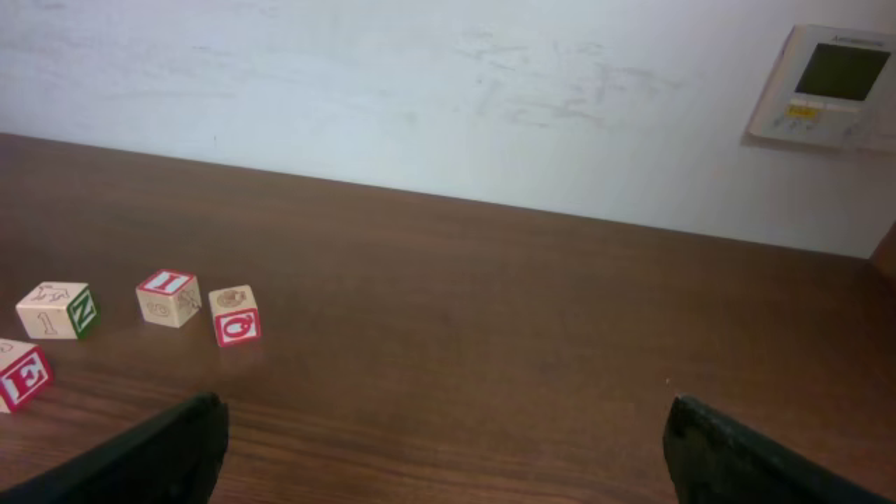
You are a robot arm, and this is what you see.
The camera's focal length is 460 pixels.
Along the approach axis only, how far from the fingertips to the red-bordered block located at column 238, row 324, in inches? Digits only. 8.1
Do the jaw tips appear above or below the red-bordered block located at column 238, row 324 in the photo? below
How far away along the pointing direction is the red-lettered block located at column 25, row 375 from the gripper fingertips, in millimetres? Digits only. 142
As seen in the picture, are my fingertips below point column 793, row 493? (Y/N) N
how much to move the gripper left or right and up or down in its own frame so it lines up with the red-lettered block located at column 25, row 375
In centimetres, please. 25.4 left and 11.1 down
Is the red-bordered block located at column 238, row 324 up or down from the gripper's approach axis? down
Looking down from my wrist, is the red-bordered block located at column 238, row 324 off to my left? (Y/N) Y
